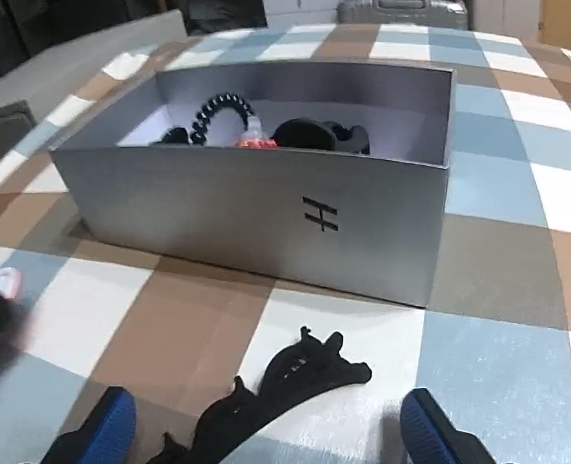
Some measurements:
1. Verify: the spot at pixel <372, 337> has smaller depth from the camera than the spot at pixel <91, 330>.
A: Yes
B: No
A: Yes
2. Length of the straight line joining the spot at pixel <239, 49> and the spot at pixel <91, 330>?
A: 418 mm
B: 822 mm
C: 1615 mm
A: 418 mm
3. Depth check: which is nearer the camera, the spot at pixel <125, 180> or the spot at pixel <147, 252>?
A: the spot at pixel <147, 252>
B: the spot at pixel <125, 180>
B: the spot at pixel <125, 180>
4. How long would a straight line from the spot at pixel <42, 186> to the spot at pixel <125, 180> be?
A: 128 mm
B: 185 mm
B: 185 mm
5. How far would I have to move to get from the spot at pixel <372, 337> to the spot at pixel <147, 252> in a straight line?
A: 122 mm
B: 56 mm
A: 122 mm
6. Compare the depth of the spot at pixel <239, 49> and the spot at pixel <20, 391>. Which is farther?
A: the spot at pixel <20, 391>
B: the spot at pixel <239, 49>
B: the spot at pixel <239, 49>
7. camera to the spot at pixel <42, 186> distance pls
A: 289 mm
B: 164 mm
A: 289 mm
